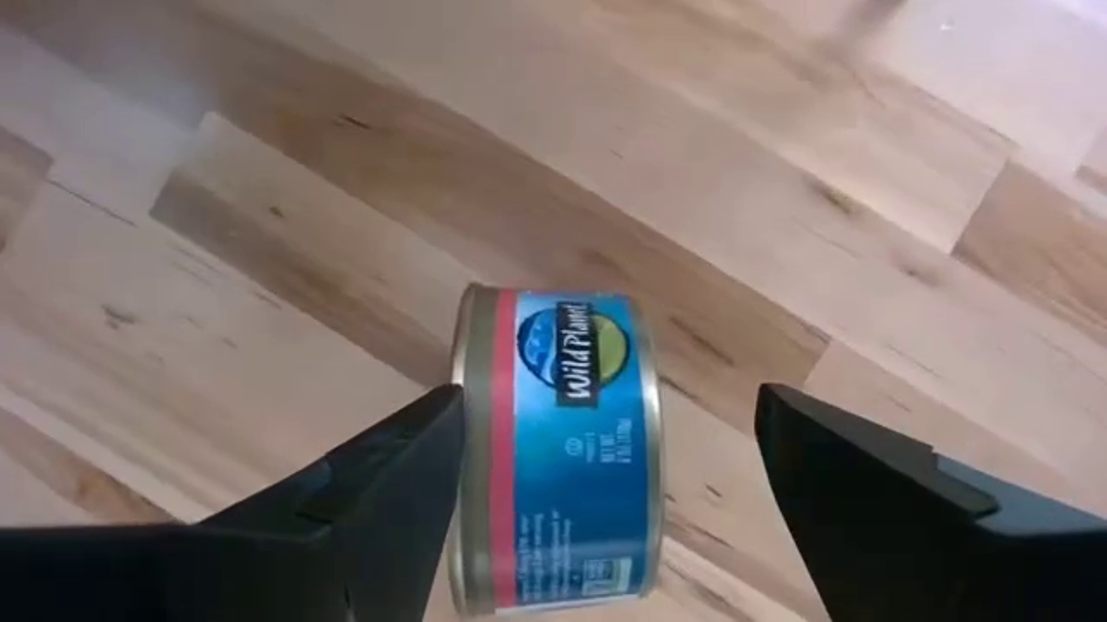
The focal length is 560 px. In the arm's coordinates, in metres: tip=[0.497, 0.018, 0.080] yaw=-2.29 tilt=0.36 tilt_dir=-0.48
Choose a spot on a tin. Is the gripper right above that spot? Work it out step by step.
Tin: pixel (556, 534)
Going straight down, the gripper lands at: (620, 401)
Offset right in the image: about -0.012 m
Offset up in the image: about -0.025 m
Image right, in the arm's axes = (cos(yaw), sin(yaw)) = (cos(-2.29), sin(-2.29)) = (-0.659, -0.752)
Image up, in the arm's axes = (-sin(yaw), cos(yaw)) = (0.752, -0.659)
Move = offset right * image right + offset up * image up = -0.012 * (-0.659, -0.752) + (-0.025) * (0.752, -0.659) = (-0.011, 0.025) m
Goal = tip + move = (0.497, 0.018) + (-0.011, 0.025) = (0.486, 0.043) m
Length of the move = sqrt((-0.011)^2 + 0.025^2) = 0.027 m
Lined up (within 0.02 m)? 0.027 >= 0.02, so no
